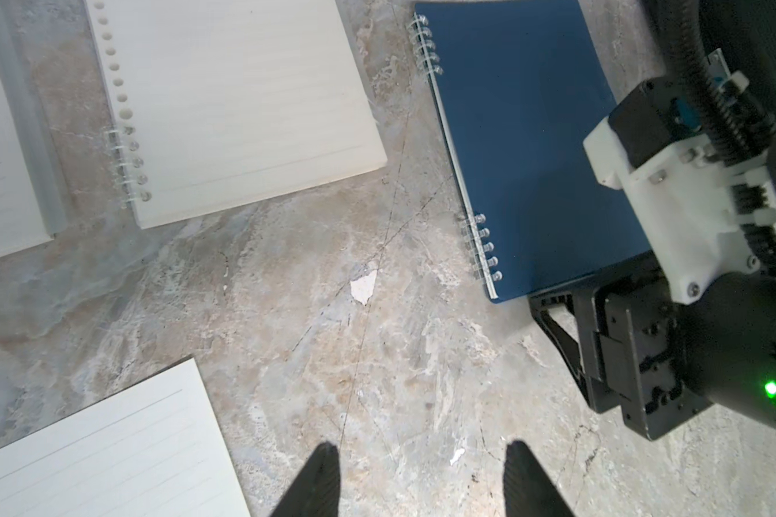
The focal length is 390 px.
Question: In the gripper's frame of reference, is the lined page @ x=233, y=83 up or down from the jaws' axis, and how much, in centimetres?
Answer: 5.7 cm up.

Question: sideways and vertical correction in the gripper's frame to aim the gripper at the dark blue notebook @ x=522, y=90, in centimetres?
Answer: 7.9 cm right and 4.5 cm up.

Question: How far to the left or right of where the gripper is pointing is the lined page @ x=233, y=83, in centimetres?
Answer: 12.0 cm left.

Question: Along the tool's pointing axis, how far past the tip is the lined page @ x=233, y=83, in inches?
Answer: 7.9 in.

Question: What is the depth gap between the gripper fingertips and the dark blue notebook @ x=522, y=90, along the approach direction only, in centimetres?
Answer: 25.5 cm.

